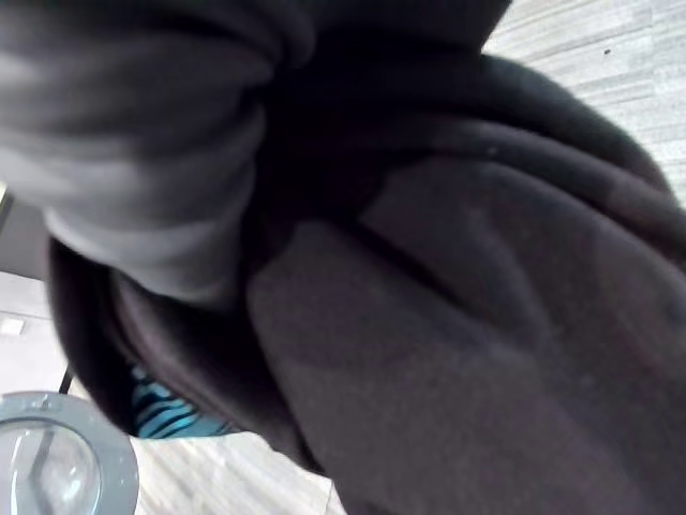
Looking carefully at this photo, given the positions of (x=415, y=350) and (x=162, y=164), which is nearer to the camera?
(x=162, y=164)

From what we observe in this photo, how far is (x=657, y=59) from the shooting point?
1.961ft

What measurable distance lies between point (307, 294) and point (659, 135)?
2.587 ft

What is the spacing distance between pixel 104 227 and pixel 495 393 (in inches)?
3.98

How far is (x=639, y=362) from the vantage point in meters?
0.090

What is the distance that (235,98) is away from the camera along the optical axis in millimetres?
60

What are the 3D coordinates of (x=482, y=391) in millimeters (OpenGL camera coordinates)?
(38, -30, -87)

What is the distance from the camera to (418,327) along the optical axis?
0.281ft

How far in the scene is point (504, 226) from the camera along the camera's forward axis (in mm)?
90

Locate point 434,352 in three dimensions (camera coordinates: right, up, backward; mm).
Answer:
(25, -19, -84)

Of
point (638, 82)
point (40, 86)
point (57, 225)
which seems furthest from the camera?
point (638, 82)

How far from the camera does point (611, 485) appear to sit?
84mm

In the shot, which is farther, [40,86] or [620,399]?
[620,399]

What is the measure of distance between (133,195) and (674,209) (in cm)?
13.7

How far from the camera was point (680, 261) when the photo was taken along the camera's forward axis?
99 millimetres

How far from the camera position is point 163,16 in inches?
1.80

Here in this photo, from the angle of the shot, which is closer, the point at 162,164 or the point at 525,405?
the point at 162,164

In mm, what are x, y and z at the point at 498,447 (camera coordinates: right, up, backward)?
(43, -46, -90)

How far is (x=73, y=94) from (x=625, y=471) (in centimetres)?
14.0

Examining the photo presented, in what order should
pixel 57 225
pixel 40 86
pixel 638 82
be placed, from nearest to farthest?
pixel 40 86 < pixel 57 225 < pixel 638 82

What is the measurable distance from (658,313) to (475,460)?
0.064 metres

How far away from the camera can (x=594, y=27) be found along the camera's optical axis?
67.4 cm
